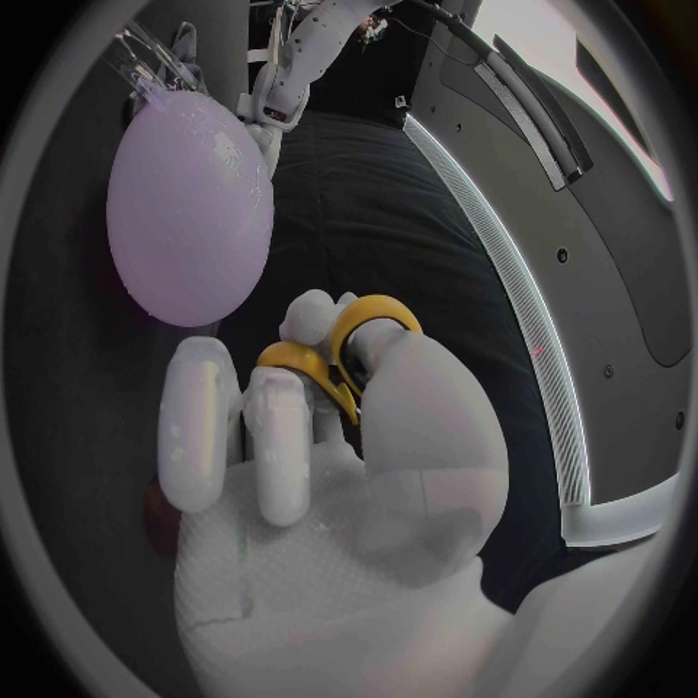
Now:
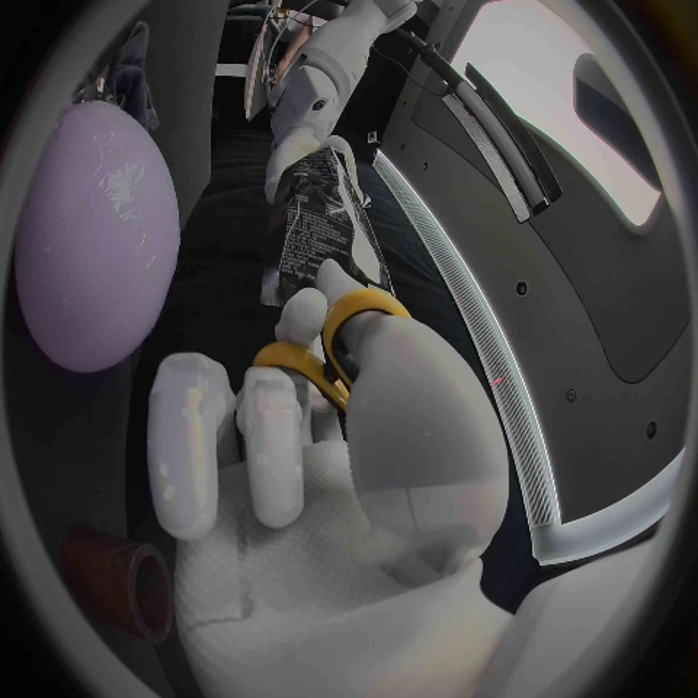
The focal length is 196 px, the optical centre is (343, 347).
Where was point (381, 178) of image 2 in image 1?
[412, 141]
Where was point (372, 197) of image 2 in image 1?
[403, 161]
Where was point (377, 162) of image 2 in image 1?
[407, 125]
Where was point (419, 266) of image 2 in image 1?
[458, 232]
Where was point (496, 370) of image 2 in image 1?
[536, 339]
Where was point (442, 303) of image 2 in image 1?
[482, 269]
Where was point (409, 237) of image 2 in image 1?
[446, 202]
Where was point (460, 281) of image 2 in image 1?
[499, 246]
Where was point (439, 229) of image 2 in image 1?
[477, 192]
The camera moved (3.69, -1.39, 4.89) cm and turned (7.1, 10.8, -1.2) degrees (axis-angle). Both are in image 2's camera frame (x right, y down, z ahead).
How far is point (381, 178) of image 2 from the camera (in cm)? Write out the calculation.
Match in image 1: (412, 141)
Lens distortion: too large to triangulate
Depth ≈ 219.4 cm
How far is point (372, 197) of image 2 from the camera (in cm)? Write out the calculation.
Match in image 1: (403, 161)
Lens distortion: too large to triangulate
Depth ≈ 172.5 cm
